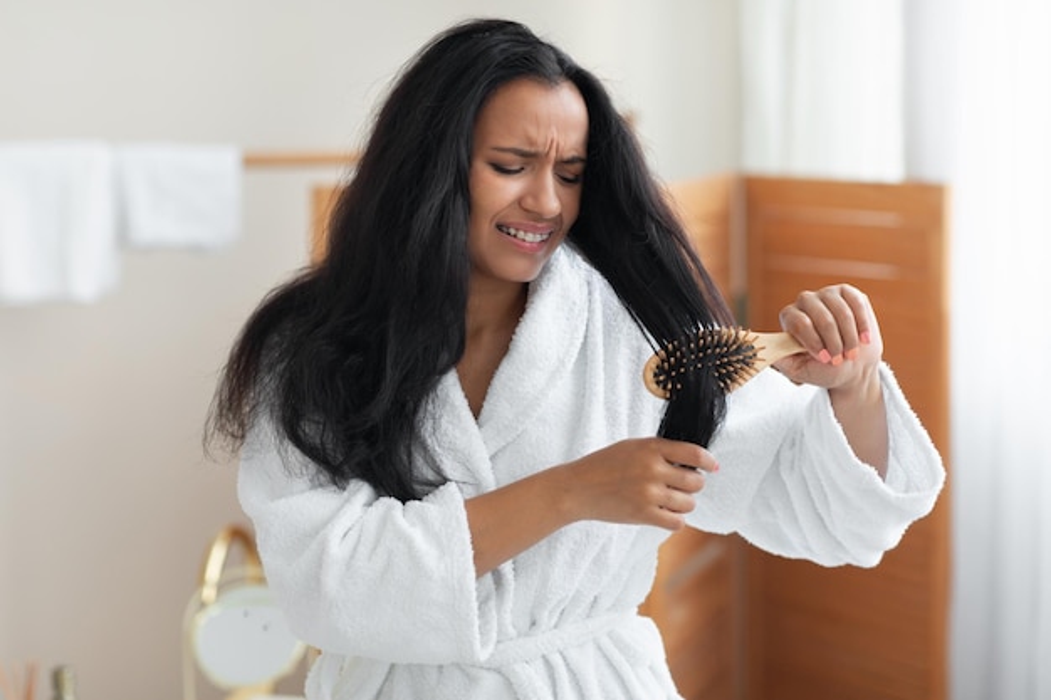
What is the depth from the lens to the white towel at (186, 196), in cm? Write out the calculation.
Edge pixels: (119, 195), (242, 195)
Real size across the view ≈ 18.6 cm
Apparent size = 242 − 119 = 123 px
Focal length ≈ 1570 px
Depth = focal length × real size / apparent size = 1570 × 18.6 / 123 = 237.4 cm
